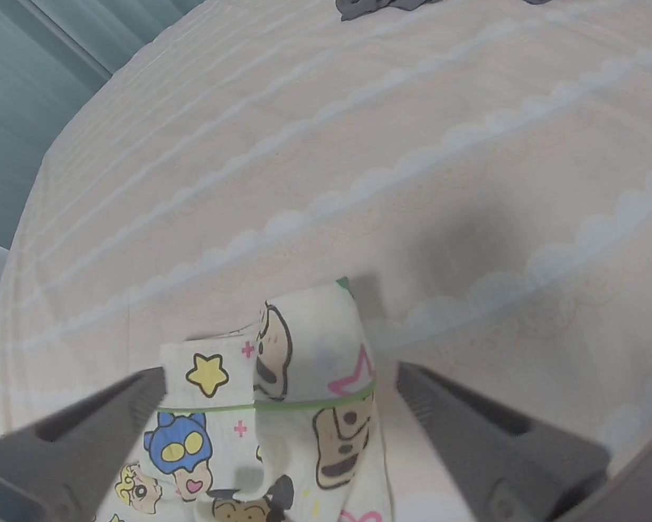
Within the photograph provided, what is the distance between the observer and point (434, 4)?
190mm

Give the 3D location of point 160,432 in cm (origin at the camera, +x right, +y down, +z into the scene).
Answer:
(-8.3, 9.5, 11.6)

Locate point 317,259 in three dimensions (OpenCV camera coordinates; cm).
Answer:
(-0.5, -0.1, 14.4)

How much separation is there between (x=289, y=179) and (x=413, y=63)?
13.0 cm

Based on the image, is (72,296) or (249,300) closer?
(249,300)

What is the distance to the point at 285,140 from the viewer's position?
18.6cm

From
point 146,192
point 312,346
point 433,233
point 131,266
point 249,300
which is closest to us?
point 312,346

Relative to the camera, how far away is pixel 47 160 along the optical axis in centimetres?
58.6

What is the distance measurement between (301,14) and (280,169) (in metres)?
0.265

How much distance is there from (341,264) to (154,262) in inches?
5.99

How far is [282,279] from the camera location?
0.147 metres

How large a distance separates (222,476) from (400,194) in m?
0.163

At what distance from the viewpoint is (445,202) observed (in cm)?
13.1

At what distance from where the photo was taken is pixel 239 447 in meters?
0.107

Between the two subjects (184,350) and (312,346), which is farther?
(184,350)

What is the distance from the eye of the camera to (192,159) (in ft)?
0.725

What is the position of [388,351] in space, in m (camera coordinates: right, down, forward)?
(0.028, 0.039, 0.118)

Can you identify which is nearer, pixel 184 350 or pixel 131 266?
pixel 184 350

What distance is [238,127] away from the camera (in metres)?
0.213

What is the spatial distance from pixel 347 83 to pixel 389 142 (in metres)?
0.076

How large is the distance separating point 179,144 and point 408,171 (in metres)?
0.233

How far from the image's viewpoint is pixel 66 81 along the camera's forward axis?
26.84 inches

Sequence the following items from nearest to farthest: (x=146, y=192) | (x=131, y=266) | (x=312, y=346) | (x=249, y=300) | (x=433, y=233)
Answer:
(x=312, y=346)
(x=433, y=233)
(x=249, y=300)
(x=131, y=266)
(x=146, y=192)
